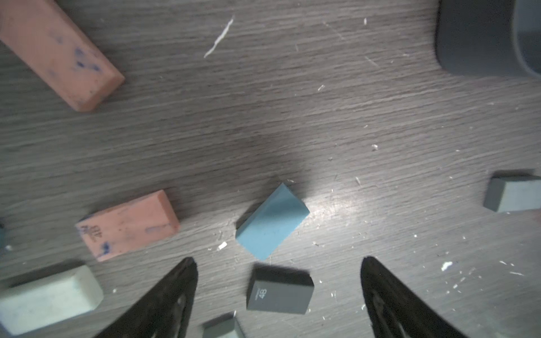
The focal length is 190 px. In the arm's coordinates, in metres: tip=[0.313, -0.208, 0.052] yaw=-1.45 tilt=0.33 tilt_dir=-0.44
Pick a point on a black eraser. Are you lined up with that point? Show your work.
Black eraser: at (279, 292)
Going straight down, the gripper lands at: (268, 239)
Gap right in the image ≈ 0.008 m
Gap up in the image ≈ -0.040 m
Image right, in the arm's axes = (cos(yaw), sin(yaw)) = (cos(-1.45), sin(-1.45)) = (0.121, -0.993)
Image up, in the arm's axes = (-sin(yaw), cos(yaw)) = (0.993, 0.121)
Move = gap right × image right + gap up × image up = 0.008 × (0.121, -0.993) + (-0.040) × (0.993, 0.121) = (-0.039, -0.013) m
Target = tip + move = (0.313, -0.208) + (-0.039, -0.013) = (0.274, -0.221) m
Distance to move = √((-0.039)² + (-0.013)²) = 0.041 m
Lined up (within 0.02 m)? 0.041 ≥ 0.02, so no
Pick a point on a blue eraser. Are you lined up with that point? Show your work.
Blue eraser: at (272, 222)
Going straight down, the gripper lands at: (268, 239)
Gap right in the image ≈ 0.003 m
Gap up in the image ≈ 0.011 m
Image right, in the arm's axes = (cos(yaw), sin(yaw)) = (cos(-1.45), sin(-1.45)) = (0.121, -0.993)
Image up, in the arm's axes = (-sin(yaw), cos(yaw)) = (0.993, 0.121)
Move = gap right × image right + gap up × image up = 0.003 × (0.121, -0.993) + 0.011 × (0.993, 0.121) = (0.011, -0.002) m
Target = tip + move = (0.313, -0.208) + (0.011, -0.002) = (0.324, -0.210) m
Distance to move = √(0.011² + (-0.002)²) = 0.011 m
Lined up (within 0.02 m)? 0.011 < 0.02, so yes
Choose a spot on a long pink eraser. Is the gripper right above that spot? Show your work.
Long pink eraser: at (58, 53)
Going straight down, the gripper lands at: (268, 239)
Gap right in the image ≈ -0.093 m
Gap up in the image ≈ 0.097 m
Image right, in the arm's axes = (cos(yaw), sin(yaw)) = (cos(-1.45), sin(-1.45)) = (0.121, -0.993)
Image up, in the arm's axes = (-sin(yaw), cos(yaw)) = (0.993, 0.121)
Move = gap right × image right + gap up × image up = -0.093 × (0.121, -0.993) + 0.097 × (0.993, 0.121) = (0.085, 0.104) m
Target = tip + move = (0.313, -0.208) + (0.085, 0.104) = (0.398, -0.104) m
Distance to move = √(0.085² + 0.104²) = 0.134 m
Lined up (within 0.02 m)? 0.134 ≥ 0.02, so no
